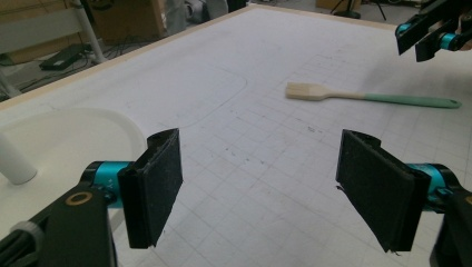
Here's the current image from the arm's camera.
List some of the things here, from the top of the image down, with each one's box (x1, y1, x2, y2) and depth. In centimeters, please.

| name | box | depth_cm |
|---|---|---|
| white chair | [0, 0, 107, 98] | 144.2 |
| cardboard box | [87, 0, 165, 44] | 210.1 |
| white cylinder | [71, 0, 107, 63] | 158.5 |
| black electronic device | [39, 44, 86, 71] | 194.0 |
| green-handled brush | [286, 82, 461, 109] | 31.2 |
| white plate | [0, 109, 147, 238] | 24.2 |
| black electronic device | [336, 130, 472, 267] | 8.8 |
| white cylinder | [0, 134, 37, 185] | 19.8 |

